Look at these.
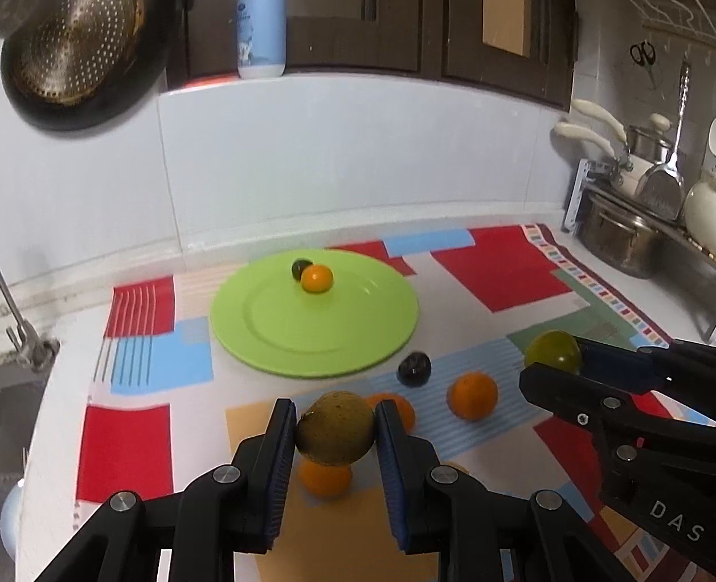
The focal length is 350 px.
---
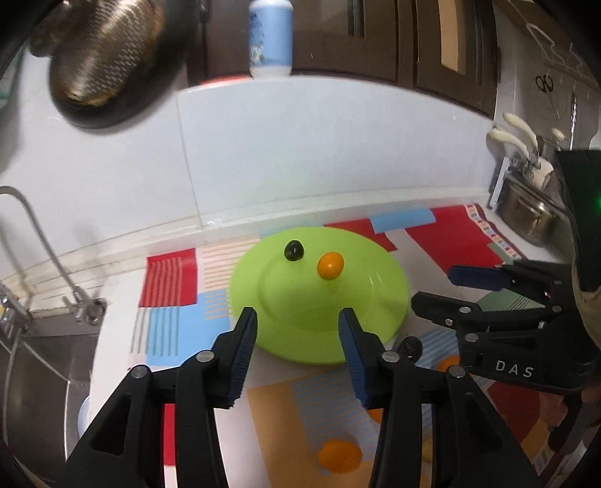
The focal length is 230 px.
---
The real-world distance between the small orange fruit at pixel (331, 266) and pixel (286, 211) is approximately 129 millimetres.
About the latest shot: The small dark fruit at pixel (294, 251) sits 308 millimetres from the camera.
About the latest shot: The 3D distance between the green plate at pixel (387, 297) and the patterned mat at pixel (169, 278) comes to 292 millimetres.
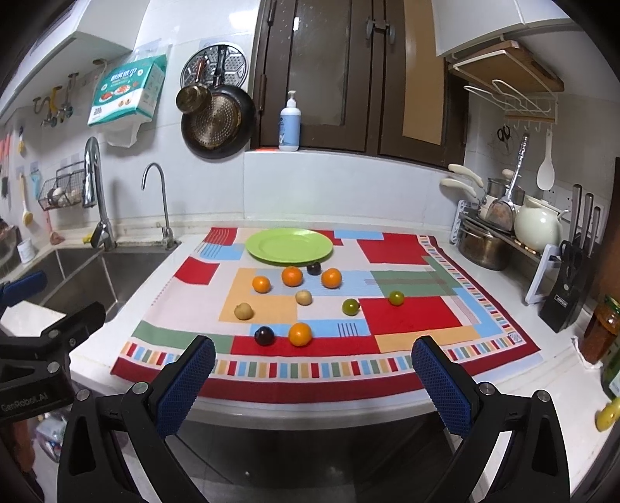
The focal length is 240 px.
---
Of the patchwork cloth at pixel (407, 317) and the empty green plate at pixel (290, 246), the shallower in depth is the patchwork cloth.
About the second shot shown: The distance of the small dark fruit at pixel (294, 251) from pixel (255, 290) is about 75 millimetres.
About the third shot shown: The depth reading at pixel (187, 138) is 536 millimetres.
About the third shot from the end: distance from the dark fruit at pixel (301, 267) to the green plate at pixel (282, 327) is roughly 87 millimetres
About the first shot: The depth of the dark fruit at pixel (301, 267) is 405 millimetres.
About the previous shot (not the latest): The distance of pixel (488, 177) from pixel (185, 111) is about 696 millimetres.
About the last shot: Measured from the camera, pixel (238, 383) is 254 millimetres away.
